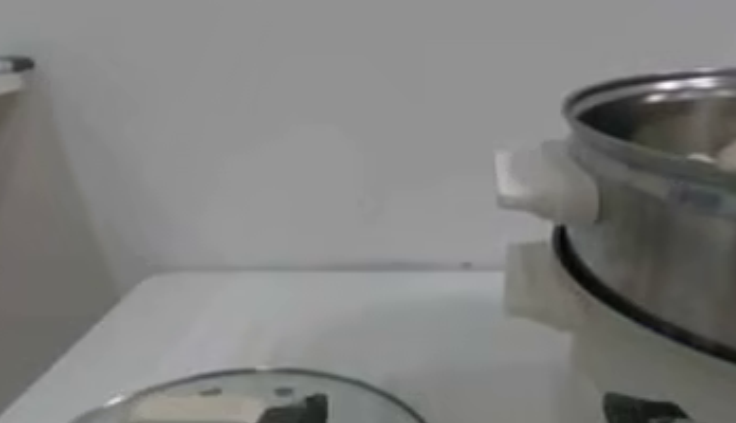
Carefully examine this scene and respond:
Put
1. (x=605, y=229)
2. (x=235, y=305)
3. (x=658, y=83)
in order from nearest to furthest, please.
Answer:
(x=605, y=229), (x=658, y=83), (x=235, y=305)

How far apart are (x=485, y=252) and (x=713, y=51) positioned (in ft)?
0.933

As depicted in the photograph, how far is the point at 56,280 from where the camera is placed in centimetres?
78.3

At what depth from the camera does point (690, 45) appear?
606 millimetres

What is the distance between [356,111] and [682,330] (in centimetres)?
45.4

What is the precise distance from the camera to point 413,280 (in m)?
0.697

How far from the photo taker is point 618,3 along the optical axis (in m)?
0.605

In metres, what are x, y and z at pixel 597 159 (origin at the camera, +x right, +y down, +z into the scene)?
(0.100, -0.022, 0.297)

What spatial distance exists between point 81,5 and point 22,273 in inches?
11.82

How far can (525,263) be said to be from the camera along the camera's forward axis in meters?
0.375

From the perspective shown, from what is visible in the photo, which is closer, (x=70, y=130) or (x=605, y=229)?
(x=605, y=229)

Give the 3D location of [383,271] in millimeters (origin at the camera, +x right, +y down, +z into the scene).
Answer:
(18, 63, 719)

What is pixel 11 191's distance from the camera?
75.5 centimetres

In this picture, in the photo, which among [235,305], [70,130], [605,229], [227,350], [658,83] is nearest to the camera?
[605,229]

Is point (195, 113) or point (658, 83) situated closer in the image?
point (658, 83)

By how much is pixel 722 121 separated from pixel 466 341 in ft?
0.870

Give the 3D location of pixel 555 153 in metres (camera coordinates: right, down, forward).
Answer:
(0.094, -0.029, 0.342)

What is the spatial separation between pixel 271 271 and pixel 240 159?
4.75 inches

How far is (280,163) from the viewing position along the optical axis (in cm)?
70.5

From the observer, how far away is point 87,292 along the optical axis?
0.784 meters

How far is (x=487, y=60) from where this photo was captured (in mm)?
640

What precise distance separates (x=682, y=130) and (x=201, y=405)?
335 mm

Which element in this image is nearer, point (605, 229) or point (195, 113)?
point (605, 229)
